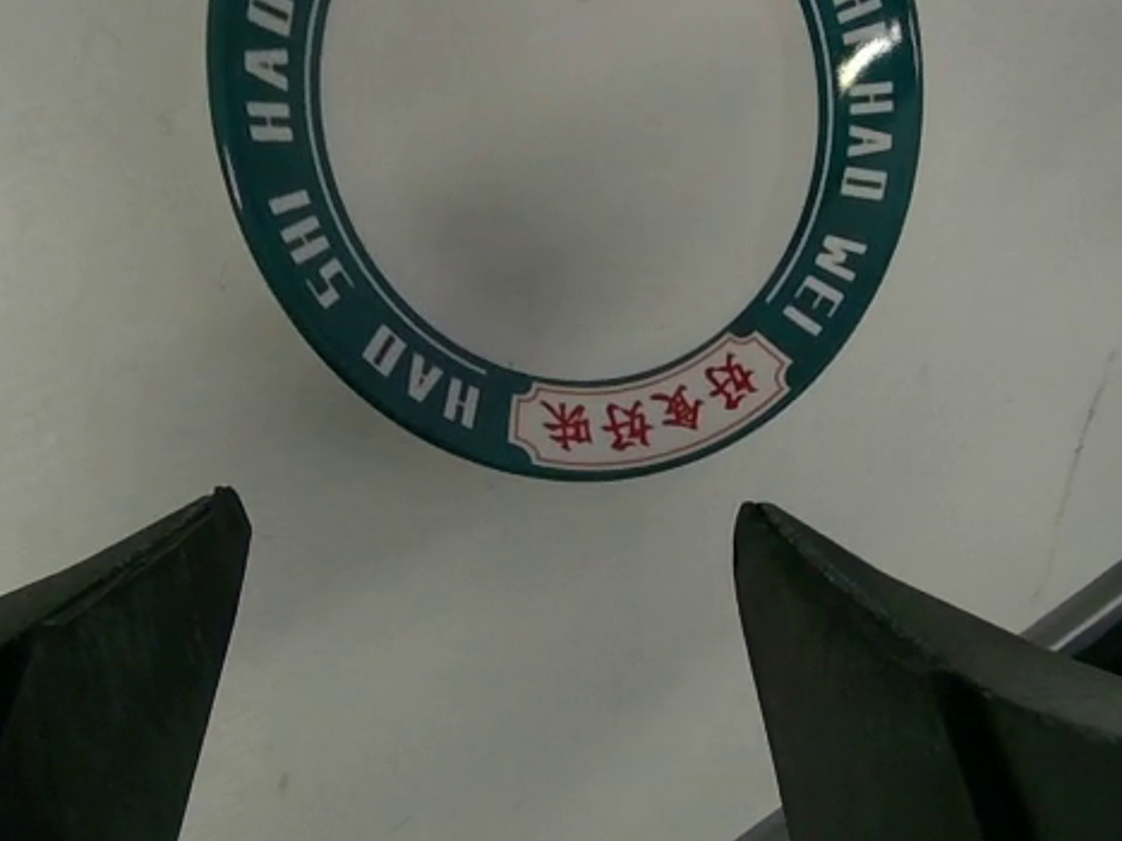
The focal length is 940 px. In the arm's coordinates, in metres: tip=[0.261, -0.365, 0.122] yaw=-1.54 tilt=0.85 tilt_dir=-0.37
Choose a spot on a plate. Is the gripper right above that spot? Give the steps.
Plate: pixel (566, 89)
Spot straight below the gripper: (338, 427)
Gap right in the picture ~ 0.062 m
Gap up in the picture ~ 0.090 m
Picture right, in the arm's axes = (cos(yaw), sin(yaw)) = (cos(-1.54), sin(-1.54)) = (0.031, -1.000)
Picture up, in the arm's axes = (-sin(yaw), cos(yaw)) = (1.000, 0.031)
Move = gap right * picture right + gap up * picture up = 0.062 * (0.031, -1.000) + 0.090 * (1.000, 0.031) = (0.092, -0.059) m
New position = tip + move = (0.261, -0.365) + (0.092, -0.059) = (0.353, -0.424) m
Length of the move = sqrt(0.092**2 + (-0.059)**2) = 0.109 m
Lined up (within 0.02 m)? 0.109 >= 0.02, so no
